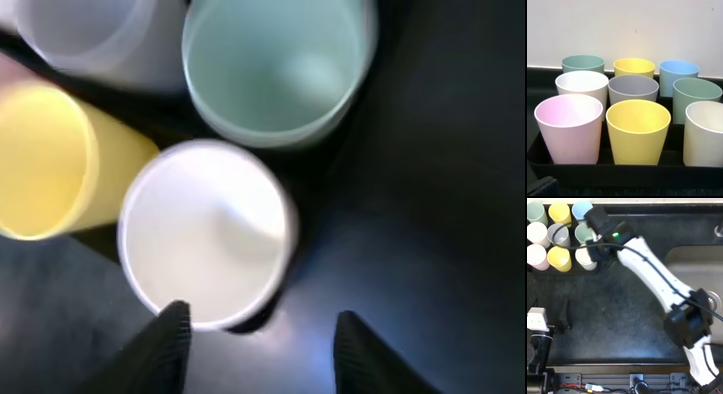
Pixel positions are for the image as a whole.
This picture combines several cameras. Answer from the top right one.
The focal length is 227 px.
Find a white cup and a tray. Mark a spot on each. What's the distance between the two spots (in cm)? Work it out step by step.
White cup: pixel (714, 132), depth ≈ 24.7 cm
Tray: pixel (632, 173), depth ≈ 26.6 cm
Gap in the image plane ≈ 10.3 cm
Depth gap = 26.6 - 24.7 = 1.9 cm
Distance = √(gap in the image plane² + depth gap²) = √(10.3² + 1.9²) = 10.5 cm
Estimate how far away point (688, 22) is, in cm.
43.7
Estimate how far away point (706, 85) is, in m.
0.369
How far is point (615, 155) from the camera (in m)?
0.269
